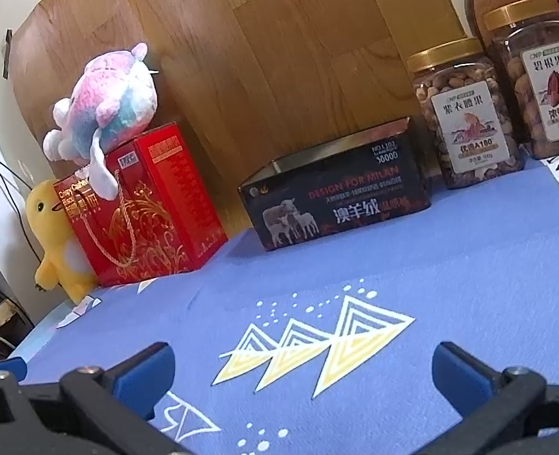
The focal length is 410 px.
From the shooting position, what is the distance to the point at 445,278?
258 mm

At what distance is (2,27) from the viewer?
0.63 meters

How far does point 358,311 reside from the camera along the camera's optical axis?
0.28 meters

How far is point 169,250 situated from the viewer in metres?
0.54

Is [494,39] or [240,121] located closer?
[494,39]

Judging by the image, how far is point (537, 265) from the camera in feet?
0.72

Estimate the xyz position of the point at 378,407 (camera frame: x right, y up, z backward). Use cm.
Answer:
(4.9, -9.1, -18.9)

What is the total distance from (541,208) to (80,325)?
1.862ft

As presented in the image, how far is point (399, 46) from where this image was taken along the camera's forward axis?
46.2 cm

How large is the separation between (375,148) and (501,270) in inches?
7.72

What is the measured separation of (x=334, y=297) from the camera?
1.000 feet

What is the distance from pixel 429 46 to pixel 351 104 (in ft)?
0.43

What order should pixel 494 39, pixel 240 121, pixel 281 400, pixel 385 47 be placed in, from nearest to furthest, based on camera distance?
pixel 281 400
pixel 494 39
pixel 385 47
pixel 240 121

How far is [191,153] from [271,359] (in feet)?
1.40

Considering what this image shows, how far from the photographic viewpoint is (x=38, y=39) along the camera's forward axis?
0.61 m

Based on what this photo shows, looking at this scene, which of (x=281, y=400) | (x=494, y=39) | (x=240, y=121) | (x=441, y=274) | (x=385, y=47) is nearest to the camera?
(x=281, y=400)

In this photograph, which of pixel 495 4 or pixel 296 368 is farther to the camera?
pixel 495 4

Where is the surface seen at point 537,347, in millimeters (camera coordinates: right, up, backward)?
(128, -58, -168)

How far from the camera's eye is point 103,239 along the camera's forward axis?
580mm

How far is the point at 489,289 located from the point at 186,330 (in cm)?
25.7

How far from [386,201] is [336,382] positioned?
235 millimetres

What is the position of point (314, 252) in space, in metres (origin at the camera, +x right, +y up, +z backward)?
(0.035, -0.025, -0.416)

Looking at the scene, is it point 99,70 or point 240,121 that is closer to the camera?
point 99,70
